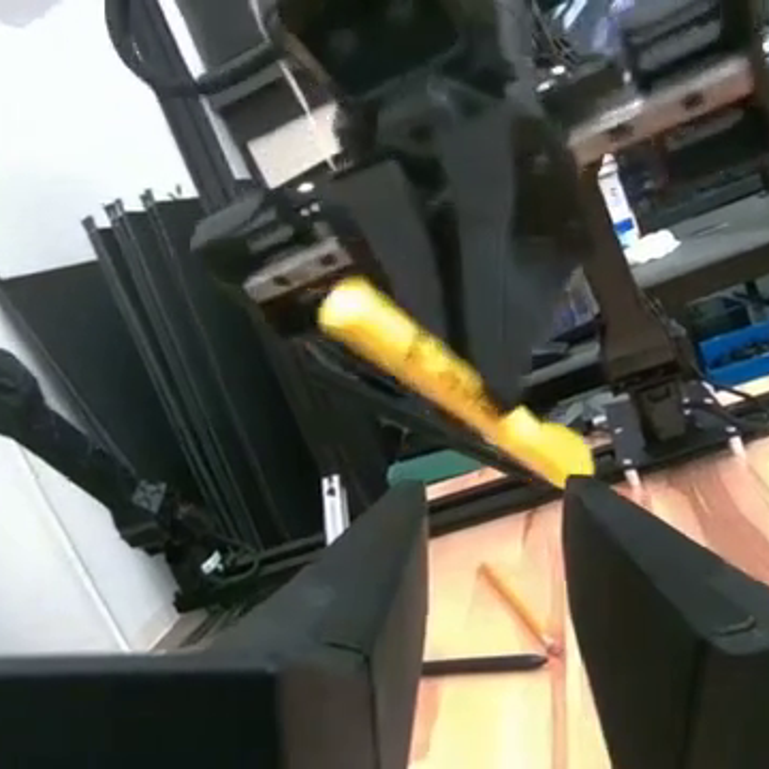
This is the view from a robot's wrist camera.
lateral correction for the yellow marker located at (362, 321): Left.
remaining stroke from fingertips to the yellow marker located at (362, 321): 1.0 in.
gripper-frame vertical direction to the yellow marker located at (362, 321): Up.
